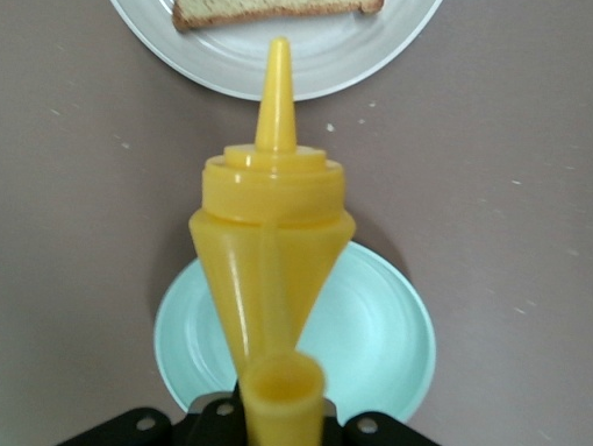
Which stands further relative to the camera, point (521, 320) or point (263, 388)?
point (521, 320)

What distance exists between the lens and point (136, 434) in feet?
0.35

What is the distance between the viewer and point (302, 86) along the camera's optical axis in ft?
0.84

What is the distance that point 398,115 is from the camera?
279 millimetres

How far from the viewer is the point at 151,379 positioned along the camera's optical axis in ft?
1.22

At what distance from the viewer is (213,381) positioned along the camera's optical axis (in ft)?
1.16

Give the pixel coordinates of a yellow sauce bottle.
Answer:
(269, 223)

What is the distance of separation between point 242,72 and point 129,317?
20.6 cm

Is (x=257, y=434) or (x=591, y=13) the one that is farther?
(x=591, y=13)

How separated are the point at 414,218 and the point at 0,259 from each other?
302mm

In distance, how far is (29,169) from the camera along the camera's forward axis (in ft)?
1.00

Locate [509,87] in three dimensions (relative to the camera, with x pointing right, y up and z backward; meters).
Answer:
(0.130, 0.082, -0.269)

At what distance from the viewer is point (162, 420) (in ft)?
0.38

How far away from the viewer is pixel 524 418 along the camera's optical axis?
0.37 m

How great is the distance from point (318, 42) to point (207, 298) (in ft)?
0.62

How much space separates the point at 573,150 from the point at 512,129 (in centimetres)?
4.3

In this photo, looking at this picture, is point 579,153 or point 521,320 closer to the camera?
point 579,153

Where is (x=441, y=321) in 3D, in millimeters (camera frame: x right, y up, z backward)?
(108, -74, -335)
